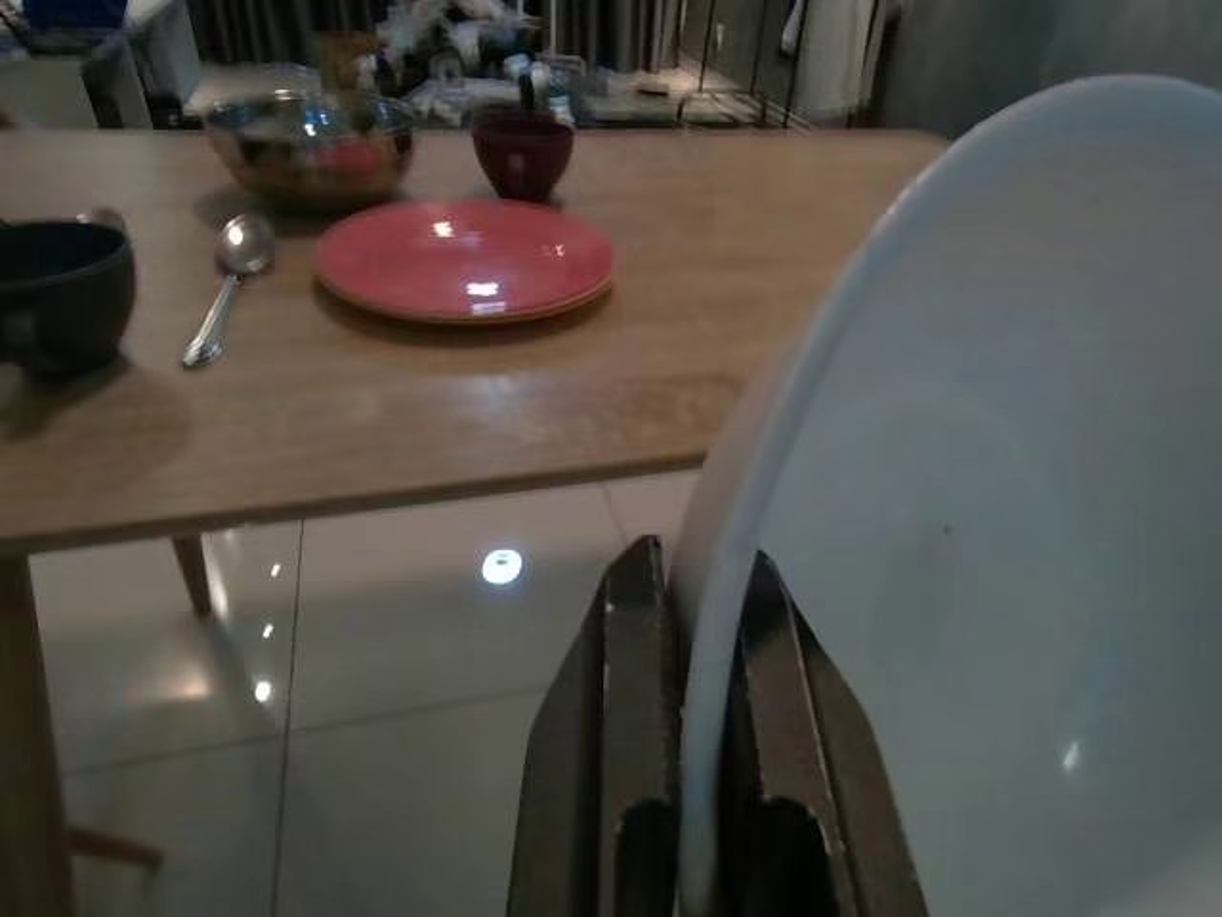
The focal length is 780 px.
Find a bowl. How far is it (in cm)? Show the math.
Pixel: (281, 161)
Edge pixels: (216, 149), (411, 149)
Size in pixels = 411 - 216 = 195 px
Physical size: about 14.4 cm
Depth = focal length * physical size / size in pixels = 780 * 14.4 / 195 = 57.6 cm
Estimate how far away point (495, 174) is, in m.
0.67
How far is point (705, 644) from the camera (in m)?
0.07
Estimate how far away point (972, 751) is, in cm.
13.2
